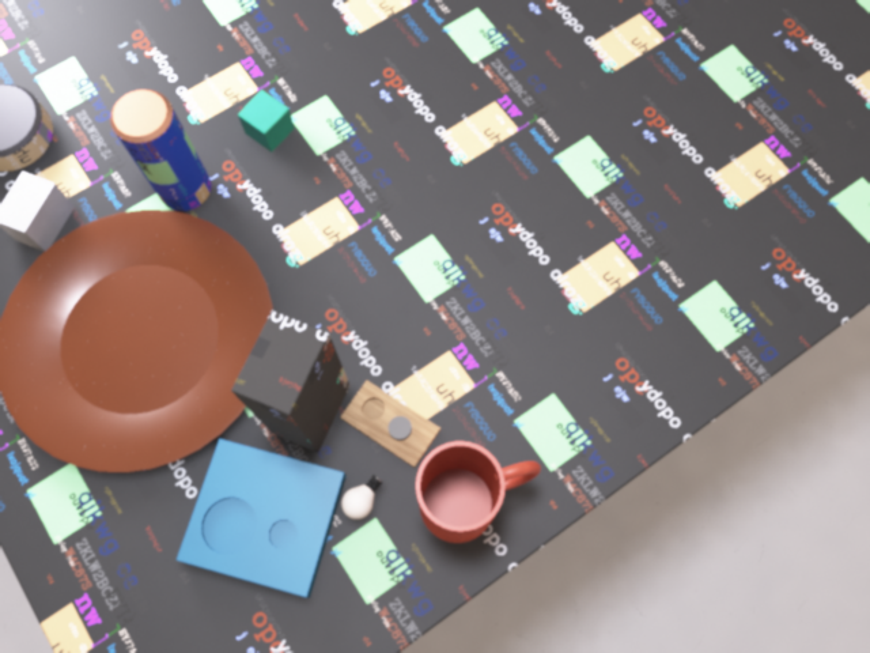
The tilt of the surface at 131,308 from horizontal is 0°.
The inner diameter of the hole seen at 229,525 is 4.8 centimetres.
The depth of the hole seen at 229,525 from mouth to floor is 0.5 centimetres.
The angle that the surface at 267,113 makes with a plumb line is 90°.
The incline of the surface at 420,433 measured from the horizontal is 0°.
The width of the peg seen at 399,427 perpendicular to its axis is 2.1 centimetres.
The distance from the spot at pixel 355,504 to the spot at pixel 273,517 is 7.1 centimetres.
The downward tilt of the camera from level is 71°.
